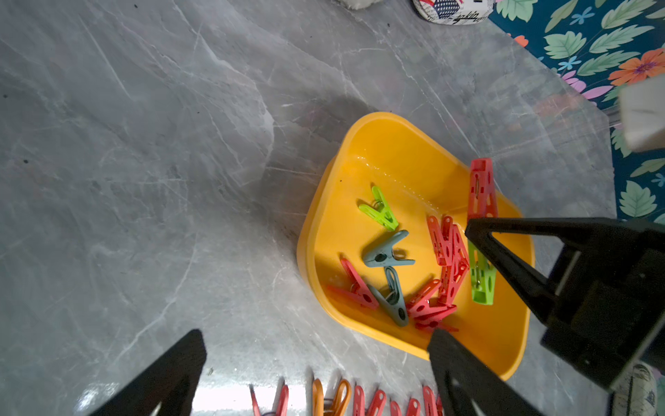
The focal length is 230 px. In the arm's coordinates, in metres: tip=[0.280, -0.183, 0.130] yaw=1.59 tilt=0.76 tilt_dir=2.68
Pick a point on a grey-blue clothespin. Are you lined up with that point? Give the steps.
Grey-blue clothespin: at (379, 257)
Where the gripper would land if lowered vertically: (266, 297)
Gap right in the picture ≈ 0.110 m
Gap up in the picture ≈ 0.031 m
Picture right, in the arm's axes = (cos(yaw), sin(yaw)) = (cos(1.59), sin(1.59)) = (-0.019, 1.000)
Picture up, in the arm's axes = (-sin(yaw), cos(yaw)) = (-1.000, -0.019)
Move = gap right × picture right + gap up × picture up = 0.110 × (-0.019, 1.000) + 0.031 × (-1.000, -0.019) = (-0.033, 0.109) m
New position = tip + move = (0.280, -0.183) + (-0.033, 0.109) = (0.247, -0.074) m
Length of the move = √((-0.033)² + 0.109²) = 0.114 m
Lined up (within 0.02 m)? 0.114 ≥ 0.02, so no
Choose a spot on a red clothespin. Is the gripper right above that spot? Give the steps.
Red clothespin: at (358, 293)
Where the gripper would land if lowered vertically: (266, 297)
Gap right in the picture ≈ 0.083 m
Gap up in the picture ≈ 0.000 m
Picture right, in the arm's axes = (cos(yaw), sin(yaw)) = (cos(1.59), sin(1.59)) = (-0.019, 1.000)
Picture up, in the arm's axes = (-sin(yaw), cos(yaw)) = (-1.000, -0.019)
Move = gap right × picture right + gap up × picture up = 0.083 × (-0.019, 1.000) + 0.000 × (-1.000, -0.019) = (-0.002, 0.083) m
New position = tip + move = (0.280, -0.183) + (-0.002, 0.083) = (0.278, -0.100) m
Length of the move = √((-0.002)² + 0.083²) = 0.083 m
Lined up (within 0.02 m)? 0.083 ≥ 0.02, so no
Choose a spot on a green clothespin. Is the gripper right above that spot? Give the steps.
Green clothespin: at (382, 214)
Where the gripper would land if lowered vertically: (266, 297)
Gap right in the picture ≈ 0.111 m
Gap up in the picture ≈ 0.073 m
Picture right, in the arm's axes = (cos(yaw), sin(yaw)) = (cos(1.59), sin(1.59)) = (-0.019, 1.000)
Picture up, in the arm's axes = (-sin(yaw), cos(yaw)) = (-1.000, -0.019)
Move = gap right × picture right + gap up × picture up = 0.111 × (-0.019, 1.000) + 0.073 × (-1.000, -0.019) = (-0.075, 0.110) m
New position = tip + move = (0.280, -0.183) + (-0.075, 0.110) = (0.205, -0.073) m
Length of the move = √((-0.075)² + 0.110²) = 0.133 m
Lined up (within 0.02 m)? 0.133 ≥ 0.02, so no
